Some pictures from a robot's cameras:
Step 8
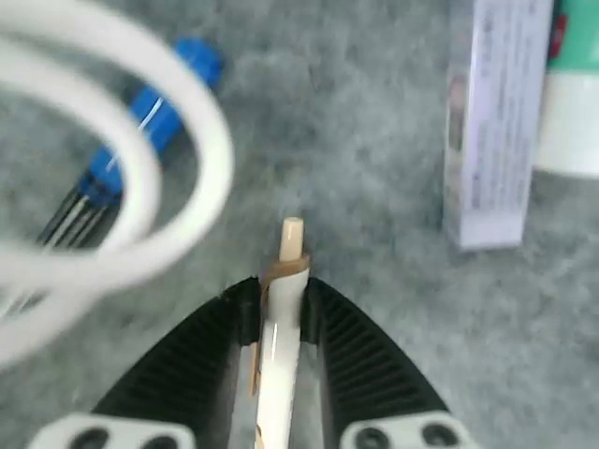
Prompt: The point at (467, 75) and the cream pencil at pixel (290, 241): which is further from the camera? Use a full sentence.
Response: Comparing the cream pencil at pixel (290, 241) and the point at (467, 75), the more distant object is the cream pencil at pixel (290, 241).

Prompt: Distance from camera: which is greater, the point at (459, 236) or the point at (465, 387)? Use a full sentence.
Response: Comparing how far the point at (459, 236) and the point at (465, 387) are from the camera, the farther is the point at (465, 387).

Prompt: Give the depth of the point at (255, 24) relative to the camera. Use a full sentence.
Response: From where the picture was taken, the point at (255, 24) is about 3.9 inches away.

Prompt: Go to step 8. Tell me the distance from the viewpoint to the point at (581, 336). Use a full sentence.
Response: The camera's distance to the point at (581, 336) comes out to 5.3 inches.

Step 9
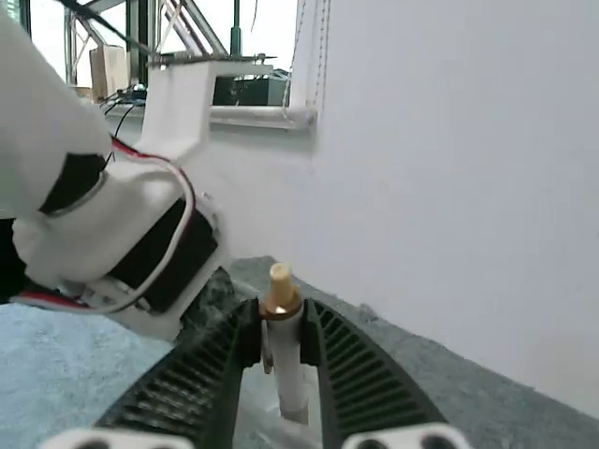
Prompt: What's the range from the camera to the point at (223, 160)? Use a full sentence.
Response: In camera coordinates, the point at (223, 160) has a depth of 30.8 inches.

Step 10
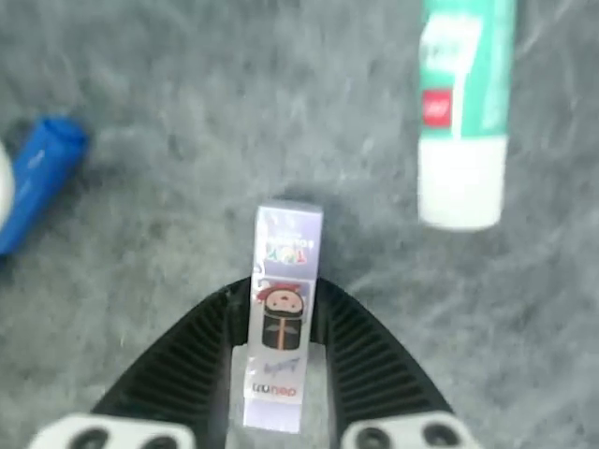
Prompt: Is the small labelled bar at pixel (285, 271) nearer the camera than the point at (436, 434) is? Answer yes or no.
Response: no

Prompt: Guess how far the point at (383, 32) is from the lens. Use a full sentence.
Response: Measured from the camera, the point at (383, 32) is 4.0 inches away.

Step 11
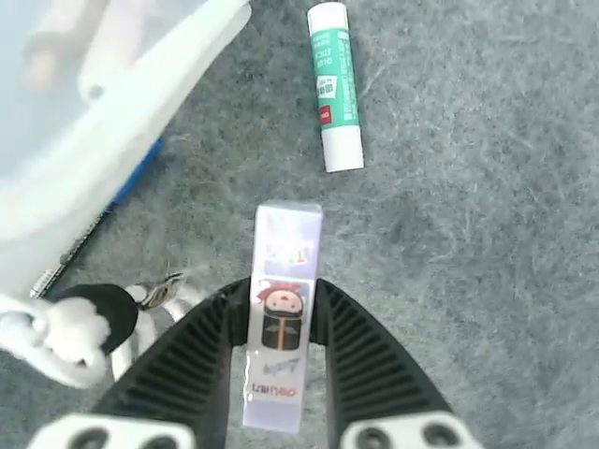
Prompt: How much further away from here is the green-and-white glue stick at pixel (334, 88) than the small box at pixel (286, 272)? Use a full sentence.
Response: The additional distance from the camera to the green-and-white glue stick at pixel (334, 88), beyond the small box at pixel (286, 272), is 3.9 inches.

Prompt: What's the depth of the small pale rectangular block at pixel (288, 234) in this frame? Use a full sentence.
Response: The camera sees the small pale rectangular block at pixel (288, 234) at a depth of 4.5 inches.

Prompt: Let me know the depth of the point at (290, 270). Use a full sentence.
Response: The point at (290, 270) is at a depth of 4.6 inches.

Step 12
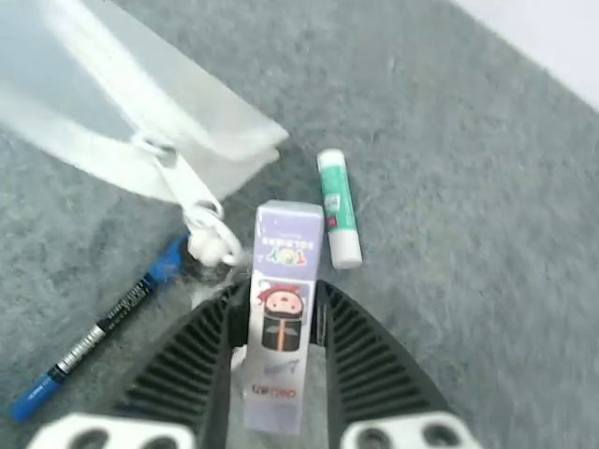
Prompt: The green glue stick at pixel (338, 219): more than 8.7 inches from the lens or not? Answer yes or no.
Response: yes

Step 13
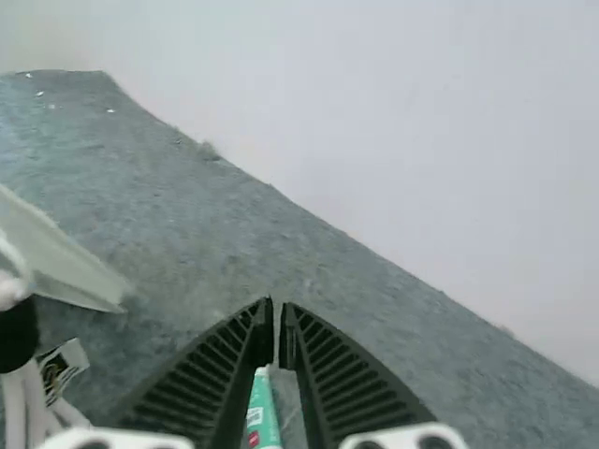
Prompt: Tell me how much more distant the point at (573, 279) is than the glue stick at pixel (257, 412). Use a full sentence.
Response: With the glue stick at pixel (257, 412) set to zero depth, the point at (573, 279) sits at 5.9 inches.

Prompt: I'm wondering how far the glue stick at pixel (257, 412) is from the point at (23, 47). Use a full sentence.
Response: The 3D distance between the point at (23, 47) and the glue stick at pixel (257, 412) comes to 32.4 inches.

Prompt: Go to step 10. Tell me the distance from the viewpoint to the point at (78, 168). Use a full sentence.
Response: Seen from the camera, the point at (78, 168) lies at a depth of 4.4 inches.

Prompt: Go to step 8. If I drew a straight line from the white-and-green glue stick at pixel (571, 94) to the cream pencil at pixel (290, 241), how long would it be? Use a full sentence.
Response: The real-world distance between the white-and-green glue stick at pixel (571, 94) and the cream pencil at pixel (290, 241) is approximately 3.0 inches.

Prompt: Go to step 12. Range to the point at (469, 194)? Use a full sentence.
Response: Looking through the camera, the point at (469, 194) is about 12.6 inches away.

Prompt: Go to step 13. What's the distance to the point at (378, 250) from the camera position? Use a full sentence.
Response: Looking through the camera, the point at (378, 250) is about 22.0 inches away.

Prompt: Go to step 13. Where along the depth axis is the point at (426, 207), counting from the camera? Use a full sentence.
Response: The point at (426, 207) has a depth from the camera of 19.8 inches.

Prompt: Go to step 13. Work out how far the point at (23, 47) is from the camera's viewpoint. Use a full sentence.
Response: The point at (23, 47) sits 30.6 inches from the camera.

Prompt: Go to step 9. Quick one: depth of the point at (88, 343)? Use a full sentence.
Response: The distance between the lens and the point at (88, 343) is 16.3 inches.

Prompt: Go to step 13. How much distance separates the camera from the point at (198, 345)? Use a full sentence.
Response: The picture puts the point at (198, 345) at a depth of 4.0 inches.

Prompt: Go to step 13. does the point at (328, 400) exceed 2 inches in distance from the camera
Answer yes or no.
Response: yes

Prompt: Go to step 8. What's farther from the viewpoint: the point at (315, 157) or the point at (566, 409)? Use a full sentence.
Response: Checking the point at (315, 157) against the point at (566, 409), the farther from the camera turns out to be the point at (566, 409).

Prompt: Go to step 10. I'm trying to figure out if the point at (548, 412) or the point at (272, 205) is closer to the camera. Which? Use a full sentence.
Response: In the depth comparison of the point at (548, 412) and the point at (272, 205), the closer one is the point at (272, 205).

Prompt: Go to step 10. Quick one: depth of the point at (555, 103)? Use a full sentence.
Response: The depth of the point at (555, 103) is 4.3 inches.

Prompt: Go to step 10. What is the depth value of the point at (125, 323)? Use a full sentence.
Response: The range from the camera to the point at (125, 323) is 5.1 inches.

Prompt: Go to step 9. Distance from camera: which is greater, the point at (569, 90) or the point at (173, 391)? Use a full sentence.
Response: Depth comparison of the point at (569, 90) and the point at (173, 391): the farther is the point at (569, 90).

